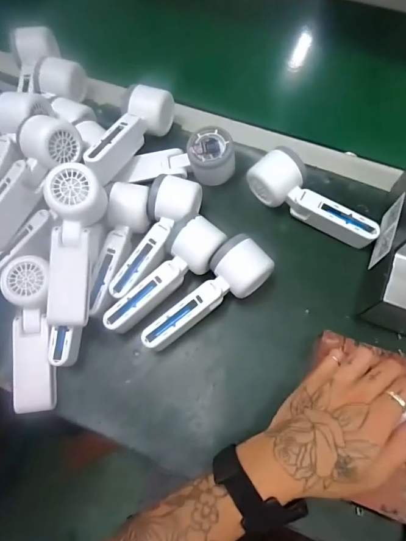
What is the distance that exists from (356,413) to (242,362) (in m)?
0.140

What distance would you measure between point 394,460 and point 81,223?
0.361 m

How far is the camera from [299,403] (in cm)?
33.8

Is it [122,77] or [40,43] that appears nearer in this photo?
[40,43]

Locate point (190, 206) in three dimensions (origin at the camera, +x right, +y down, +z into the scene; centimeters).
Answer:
(-1.5, -7.6, 44.2)

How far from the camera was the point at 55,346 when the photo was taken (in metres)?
0.397

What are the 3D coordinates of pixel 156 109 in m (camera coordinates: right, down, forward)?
(-0.060, -0.206, 0.475)

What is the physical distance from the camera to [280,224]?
1.573 ft

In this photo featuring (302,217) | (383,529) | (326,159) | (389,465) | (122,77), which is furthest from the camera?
(122,77)

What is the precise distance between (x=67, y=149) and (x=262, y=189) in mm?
233

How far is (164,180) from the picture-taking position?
17.37 inches

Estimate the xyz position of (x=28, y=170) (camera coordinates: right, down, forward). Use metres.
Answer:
(-0.196, -0.113, 0.419)

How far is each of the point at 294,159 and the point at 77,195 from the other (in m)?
0.252

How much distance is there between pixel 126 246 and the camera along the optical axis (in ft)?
1.433

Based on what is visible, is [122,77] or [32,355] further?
[122,77]

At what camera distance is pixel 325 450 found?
0.304 meters

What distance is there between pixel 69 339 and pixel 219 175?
0.887 ft

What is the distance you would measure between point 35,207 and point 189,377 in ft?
0.874

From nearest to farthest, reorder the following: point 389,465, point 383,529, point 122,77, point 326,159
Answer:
point 389,465 → point 383,529 → point 326,159 → point 122,77

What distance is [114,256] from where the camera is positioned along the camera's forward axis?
1.397ft

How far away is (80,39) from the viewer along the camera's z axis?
96.4 centimetres

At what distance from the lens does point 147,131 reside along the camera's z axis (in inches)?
19.12

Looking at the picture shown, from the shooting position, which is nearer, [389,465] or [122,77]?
[389,465]
